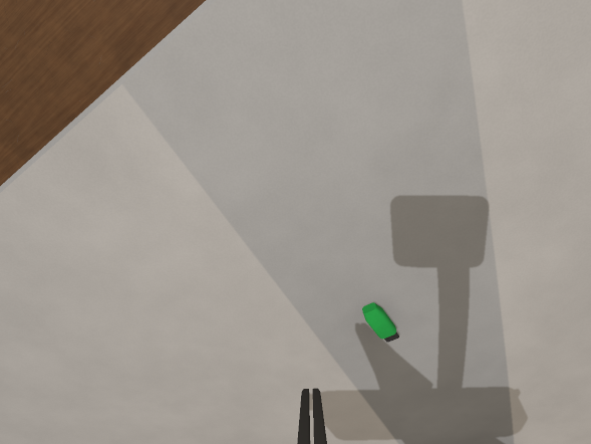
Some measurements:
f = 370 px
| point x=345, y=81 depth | 0.134 m. |
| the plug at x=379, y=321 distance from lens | 0.195 m. |
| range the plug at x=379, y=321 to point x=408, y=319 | 0.021 m. |
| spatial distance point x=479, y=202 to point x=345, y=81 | 0.081 m. |
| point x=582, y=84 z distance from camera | 0.133 m. |
